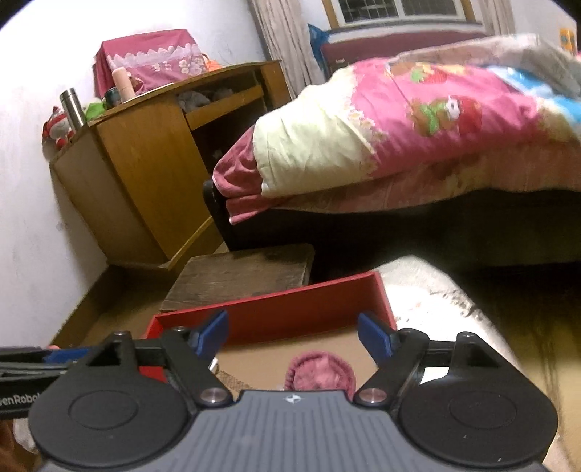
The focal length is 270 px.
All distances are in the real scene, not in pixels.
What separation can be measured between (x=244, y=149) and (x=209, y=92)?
78.9 cm

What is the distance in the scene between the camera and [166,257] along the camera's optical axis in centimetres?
80.3

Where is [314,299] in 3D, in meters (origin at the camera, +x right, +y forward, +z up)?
(0.023, 0.287, -0.050)

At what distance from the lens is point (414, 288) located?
31.7 cm

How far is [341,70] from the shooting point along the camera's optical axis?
1.16 meters

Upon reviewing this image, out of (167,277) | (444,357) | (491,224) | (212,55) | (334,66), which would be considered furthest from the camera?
(334,66)

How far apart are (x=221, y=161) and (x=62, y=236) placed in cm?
84.4

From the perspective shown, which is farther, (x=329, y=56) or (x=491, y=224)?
(x=329, y=56)

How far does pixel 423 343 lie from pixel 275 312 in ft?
0.75

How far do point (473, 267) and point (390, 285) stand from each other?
0.22m

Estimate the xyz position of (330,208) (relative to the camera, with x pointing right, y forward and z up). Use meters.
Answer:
(0.058, 0.415, 0.068)

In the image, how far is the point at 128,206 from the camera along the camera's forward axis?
67.8cm

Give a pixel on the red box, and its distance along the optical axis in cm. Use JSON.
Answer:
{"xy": [290, 312], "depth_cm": 29.8}

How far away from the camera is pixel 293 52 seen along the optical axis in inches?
80.55

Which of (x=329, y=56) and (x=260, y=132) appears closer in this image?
(x=260, y=132)

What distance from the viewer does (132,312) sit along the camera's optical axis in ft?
2.89

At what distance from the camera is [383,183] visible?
36.3 cm

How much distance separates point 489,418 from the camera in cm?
3.9
